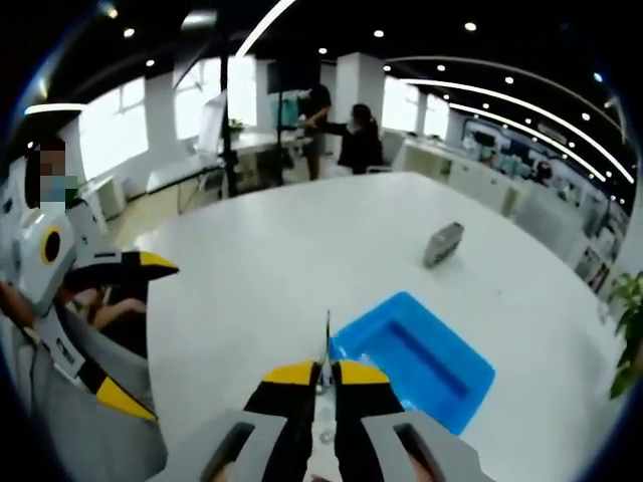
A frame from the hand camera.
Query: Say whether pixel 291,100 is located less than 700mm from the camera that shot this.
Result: No.
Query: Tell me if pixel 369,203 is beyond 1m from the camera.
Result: No.
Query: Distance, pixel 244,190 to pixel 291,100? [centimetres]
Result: 126.0cm.
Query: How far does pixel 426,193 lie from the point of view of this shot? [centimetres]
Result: 74.3cm.
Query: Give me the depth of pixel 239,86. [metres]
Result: 2.695m.
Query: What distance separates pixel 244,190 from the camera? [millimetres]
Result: 2281mm.
